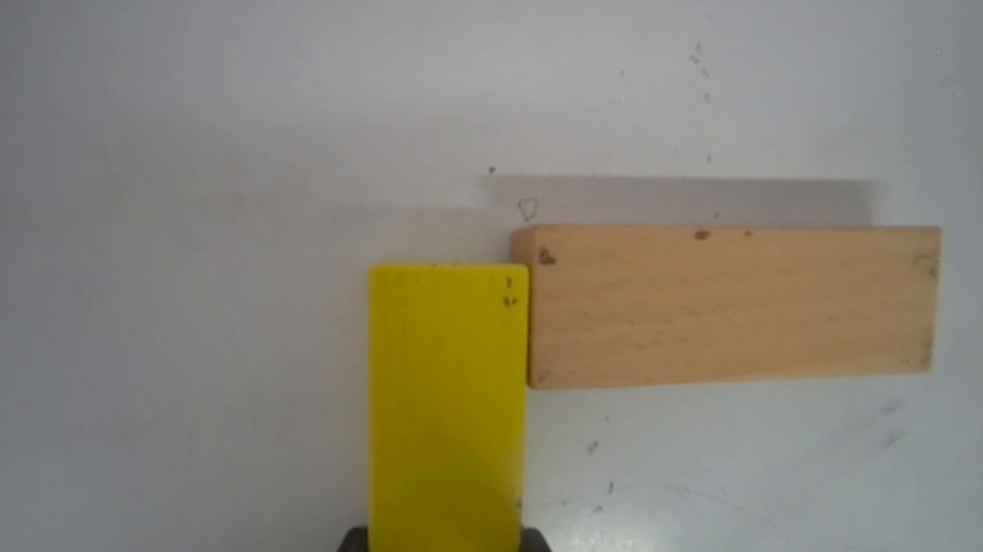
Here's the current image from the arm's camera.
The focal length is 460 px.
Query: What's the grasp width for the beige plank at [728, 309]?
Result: 2.8cm.
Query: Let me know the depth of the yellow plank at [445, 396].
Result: 7.9cm.
